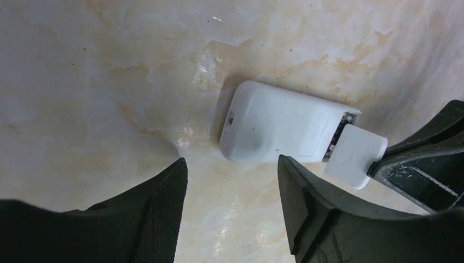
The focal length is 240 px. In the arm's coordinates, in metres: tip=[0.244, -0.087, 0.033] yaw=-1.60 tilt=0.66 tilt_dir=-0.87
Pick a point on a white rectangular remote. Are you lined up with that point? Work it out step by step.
White rectangular remote: at (279, 123)
Spot straight below the gripper: (231, 158)
Offset right in the image ≈ 0.034 m
Offset up in the image ≈ 0.018 m
Image right, in the arm's axes = (cos(yaw), sin(yaw)) = (cos(-1.60), sin(-1.60)) = (-0.029, -1.000)
Image up, in the arm's axes = (-sin(yaw), cos(yaw)) = (1.000, -0.029)
Move = offset right × image right + offset up × image up = 0.034 × (-0.029, -1.000) + 0.018 × (1.000, -0.029) = (0.017, -0.035) m
Goal = tip + move = (0.244, -0.087) + (0.017, -0.035) = (0.261, -0.122) m
Distance to move = √(0.017² + (-0.035)²) = 0.039 m
Lined up (within 0.02 m)? 0.039 ≥ 0.02, so no
